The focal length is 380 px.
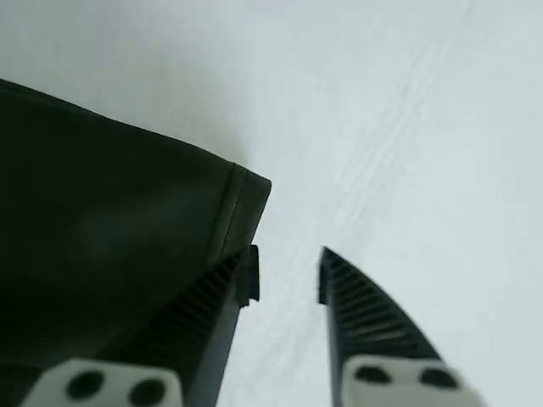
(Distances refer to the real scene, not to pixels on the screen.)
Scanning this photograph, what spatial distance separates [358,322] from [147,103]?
0.136 m

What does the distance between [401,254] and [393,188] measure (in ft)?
0.121

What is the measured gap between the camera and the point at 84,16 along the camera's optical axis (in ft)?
0.544

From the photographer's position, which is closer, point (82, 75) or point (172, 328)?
point (172, 328)

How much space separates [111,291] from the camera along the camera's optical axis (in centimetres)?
15.6

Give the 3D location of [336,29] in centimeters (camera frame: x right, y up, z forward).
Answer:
(2.7, 8.5, 18.7)

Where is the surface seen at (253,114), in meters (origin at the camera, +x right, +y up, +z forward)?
(-0.013, 0.043, 0.185)

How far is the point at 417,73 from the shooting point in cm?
19.8

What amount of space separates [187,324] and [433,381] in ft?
0.186

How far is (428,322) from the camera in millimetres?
218

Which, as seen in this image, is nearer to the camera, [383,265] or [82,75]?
[82,75]

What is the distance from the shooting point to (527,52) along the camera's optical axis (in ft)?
0.682

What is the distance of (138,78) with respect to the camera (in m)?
0.173

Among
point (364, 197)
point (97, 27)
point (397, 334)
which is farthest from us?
point (364, 197)

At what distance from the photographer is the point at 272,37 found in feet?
0.598

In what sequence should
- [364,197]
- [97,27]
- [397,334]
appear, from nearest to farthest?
[397,334] < [97,27] < [364,197]

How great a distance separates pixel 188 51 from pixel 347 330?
143mm

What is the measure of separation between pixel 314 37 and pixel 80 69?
0.354ft

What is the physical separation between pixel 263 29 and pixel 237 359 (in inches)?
6.51

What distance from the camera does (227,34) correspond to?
0.178 meters

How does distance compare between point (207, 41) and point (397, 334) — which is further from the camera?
point (207, 41)

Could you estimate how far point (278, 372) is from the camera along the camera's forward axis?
0.205 metres

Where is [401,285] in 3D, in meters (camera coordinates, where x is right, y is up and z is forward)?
(0.067, -0.045, 0.212)
